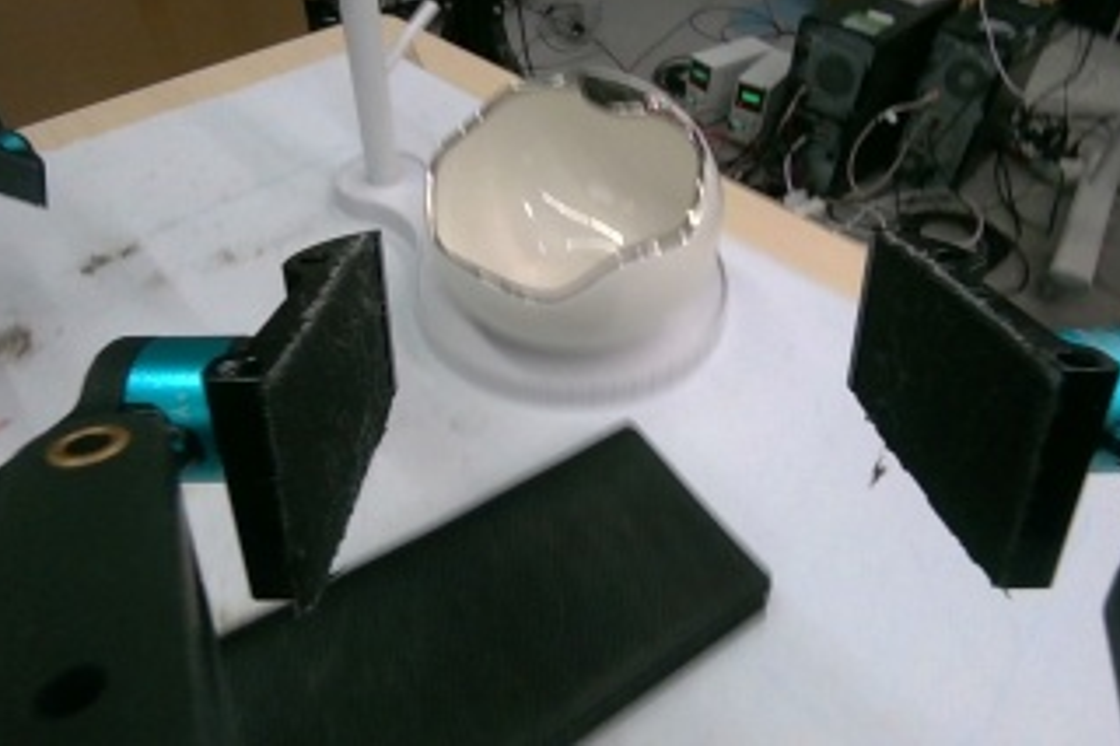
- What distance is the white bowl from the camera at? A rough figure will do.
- Approx. 39 centimetres.
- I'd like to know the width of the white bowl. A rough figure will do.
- Approx. 13 centimetres.
